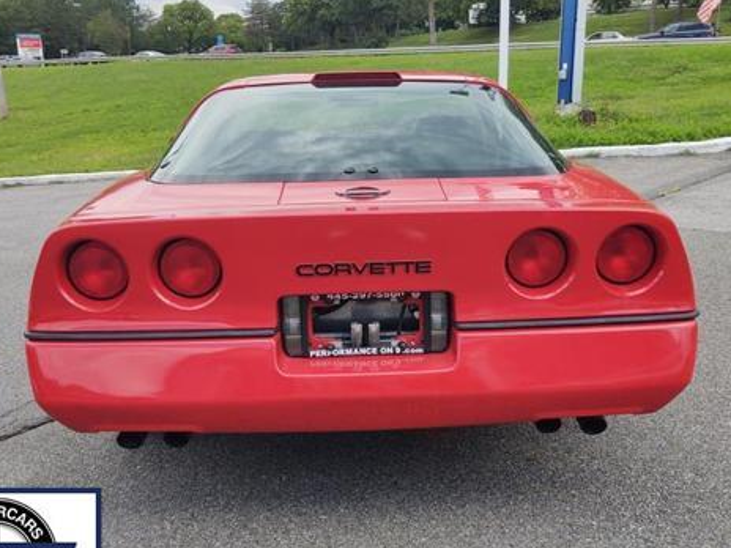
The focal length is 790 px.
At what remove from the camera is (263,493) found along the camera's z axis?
2.71m

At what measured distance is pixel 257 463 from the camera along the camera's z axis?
292 cm

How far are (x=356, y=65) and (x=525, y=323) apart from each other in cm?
2964

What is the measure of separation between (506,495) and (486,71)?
22735 millimetres

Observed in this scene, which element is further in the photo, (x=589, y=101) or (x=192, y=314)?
(x=589, y=101)

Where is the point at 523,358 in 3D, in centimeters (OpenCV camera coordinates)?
(46, 24, 227)

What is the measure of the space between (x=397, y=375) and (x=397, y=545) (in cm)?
55

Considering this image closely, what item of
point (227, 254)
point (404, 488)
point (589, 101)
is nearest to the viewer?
point (227, 254)

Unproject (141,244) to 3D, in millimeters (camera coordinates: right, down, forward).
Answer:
(-640, -83, 2271)

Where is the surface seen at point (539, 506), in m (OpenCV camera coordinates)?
(0.57, 0.76, 2.59)

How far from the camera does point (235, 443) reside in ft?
10.1

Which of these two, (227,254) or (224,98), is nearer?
(227,254)

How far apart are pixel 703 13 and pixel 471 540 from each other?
15.7 meters

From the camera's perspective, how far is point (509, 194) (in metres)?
2.40

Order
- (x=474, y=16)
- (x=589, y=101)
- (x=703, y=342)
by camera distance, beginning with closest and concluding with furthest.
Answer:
(x=703, y=342)
(x=589, y=101)
(x=474, y=16)

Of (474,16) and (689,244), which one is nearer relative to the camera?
(689,244)

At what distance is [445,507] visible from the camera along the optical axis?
2.59m

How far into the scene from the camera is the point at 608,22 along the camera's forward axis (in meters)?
61.6

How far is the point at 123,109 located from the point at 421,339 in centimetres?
2135

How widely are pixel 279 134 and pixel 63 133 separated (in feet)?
54.8

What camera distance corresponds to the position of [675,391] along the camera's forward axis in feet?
7.79

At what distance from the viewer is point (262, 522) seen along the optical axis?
2.54m

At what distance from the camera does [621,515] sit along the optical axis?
2521mm
